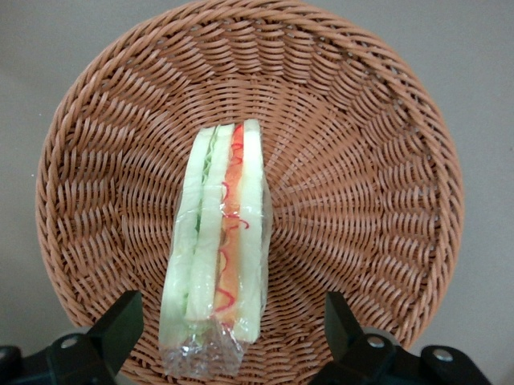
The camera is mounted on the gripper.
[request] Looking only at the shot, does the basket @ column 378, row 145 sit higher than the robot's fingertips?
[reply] yes
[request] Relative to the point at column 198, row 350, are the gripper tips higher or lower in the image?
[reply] higher
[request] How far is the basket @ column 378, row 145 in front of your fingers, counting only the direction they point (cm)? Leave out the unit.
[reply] 8.6
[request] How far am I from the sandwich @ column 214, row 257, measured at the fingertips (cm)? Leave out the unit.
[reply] 2.4
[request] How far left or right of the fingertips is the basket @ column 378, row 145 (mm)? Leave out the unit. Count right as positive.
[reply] 103
